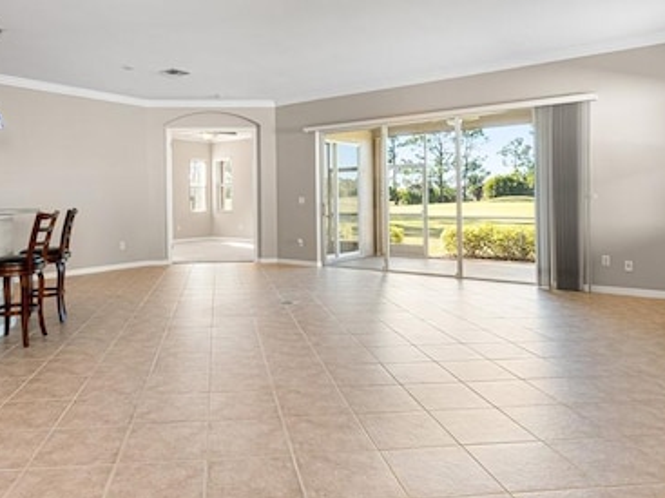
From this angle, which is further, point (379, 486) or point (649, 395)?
point (649, 395)

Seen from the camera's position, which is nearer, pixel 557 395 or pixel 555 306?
pixel 557 395

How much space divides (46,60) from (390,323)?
5002 millimetres

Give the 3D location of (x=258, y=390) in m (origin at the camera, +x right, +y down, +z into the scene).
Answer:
(-0.47, 0.84, 3.13)

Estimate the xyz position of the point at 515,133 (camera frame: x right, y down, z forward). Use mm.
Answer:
(2469, -1644, 7419)

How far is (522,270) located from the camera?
8.34 m

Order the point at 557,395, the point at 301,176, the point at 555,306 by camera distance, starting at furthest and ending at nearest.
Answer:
1. the point at 301,176
2. the point at 555,306
3. the point at 557,395

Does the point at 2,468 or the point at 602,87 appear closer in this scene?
the point at 2,468

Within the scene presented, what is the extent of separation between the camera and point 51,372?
3.25 metres

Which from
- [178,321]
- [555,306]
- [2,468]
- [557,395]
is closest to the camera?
[2,468]

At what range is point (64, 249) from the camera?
4.39m

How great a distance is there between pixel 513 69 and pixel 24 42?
5882mm

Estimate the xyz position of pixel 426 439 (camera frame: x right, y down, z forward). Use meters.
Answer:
(0.42, 0.89, 2.62)

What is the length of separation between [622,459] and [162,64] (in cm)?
579

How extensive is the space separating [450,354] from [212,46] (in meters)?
3.97

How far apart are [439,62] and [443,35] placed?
118 cm

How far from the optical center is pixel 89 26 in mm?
4513

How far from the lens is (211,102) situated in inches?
326

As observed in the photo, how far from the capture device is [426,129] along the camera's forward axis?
812 centimetres

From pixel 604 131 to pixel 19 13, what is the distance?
6.31 metres

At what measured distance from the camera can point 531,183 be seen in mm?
7156

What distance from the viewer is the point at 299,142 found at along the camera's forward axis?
855 cm

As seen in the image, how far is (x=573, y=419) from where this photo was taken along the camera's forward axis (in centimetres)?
295
